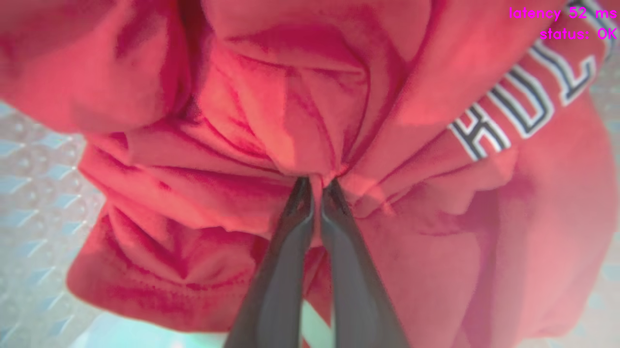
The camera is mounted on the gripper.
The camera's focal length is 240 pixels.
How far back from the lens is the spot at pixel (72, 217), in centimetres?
17.2cm
